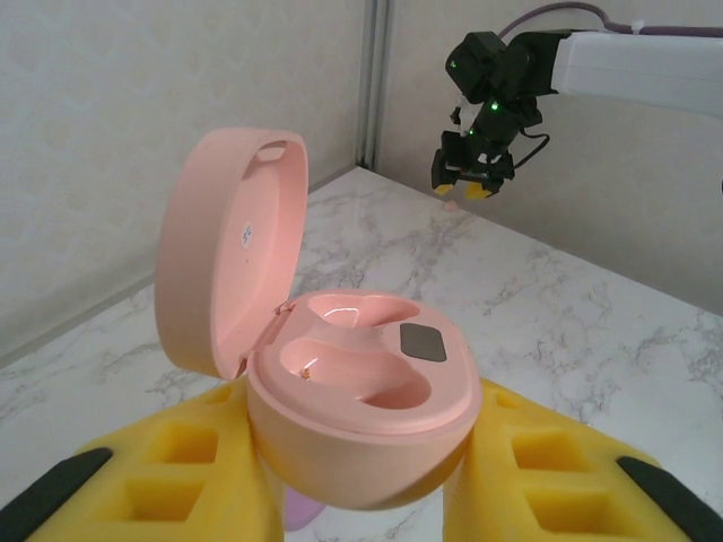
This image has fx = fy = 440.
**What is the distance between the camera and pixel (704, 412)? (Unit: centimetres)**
45.2 centimetres

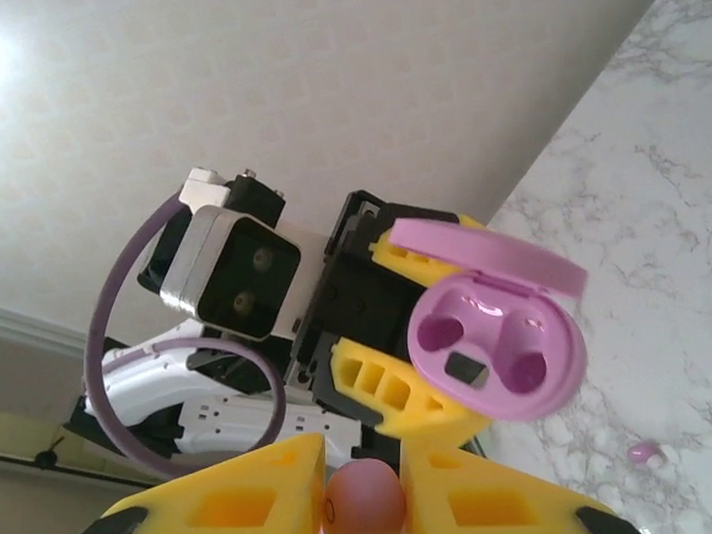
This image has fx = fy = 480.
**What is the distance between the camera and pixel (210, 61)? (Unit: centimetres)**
59.7 centimetres

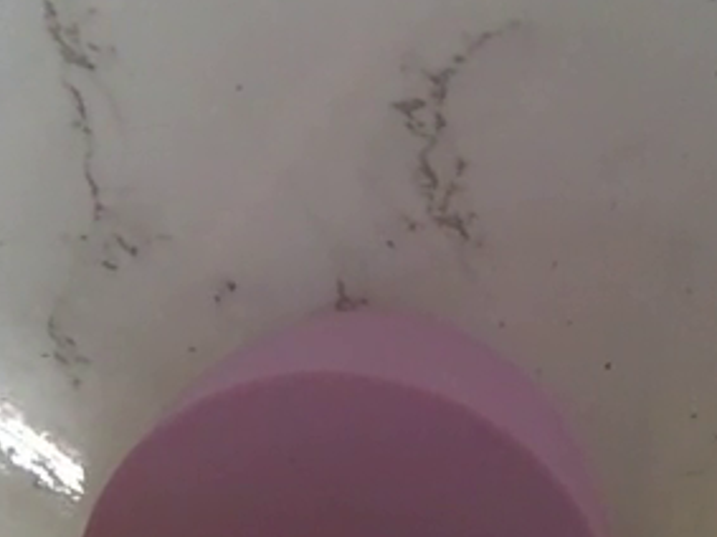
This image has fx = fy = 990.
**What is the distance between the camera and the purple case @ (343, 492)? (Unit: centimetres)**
6.9 centimetres

